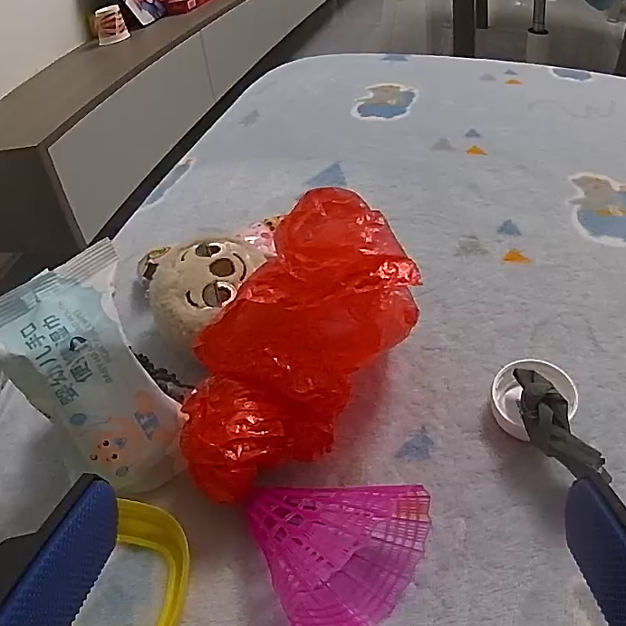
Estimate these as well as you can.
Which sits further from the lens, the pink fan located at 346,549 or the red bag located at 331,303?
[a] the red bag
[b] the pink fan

a

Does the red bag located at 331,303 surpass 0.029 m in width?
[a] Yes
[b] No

a

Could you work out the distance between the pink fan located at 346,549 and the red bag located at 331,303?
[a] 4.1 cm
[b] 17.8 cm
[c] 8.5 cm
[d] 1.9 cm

c

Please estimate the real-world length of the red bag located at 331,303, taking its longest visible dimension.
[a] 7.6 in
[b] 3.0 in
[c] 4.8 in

c

